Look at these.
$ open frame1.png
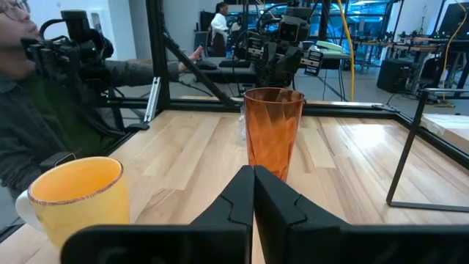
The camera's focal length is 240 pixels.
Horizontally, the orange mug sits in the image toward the left.
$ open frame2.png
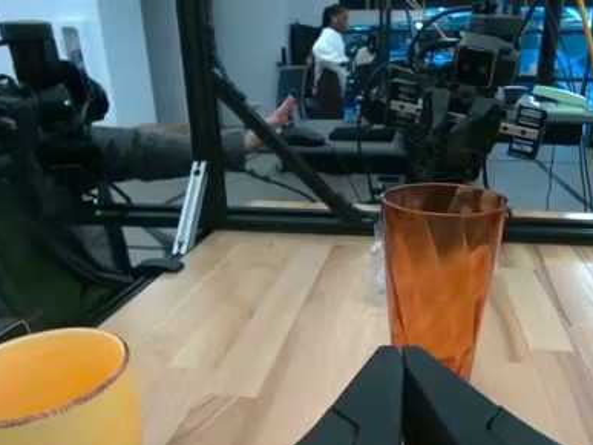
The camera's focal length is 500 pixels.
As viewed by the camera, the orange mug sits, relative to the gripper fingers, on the left.
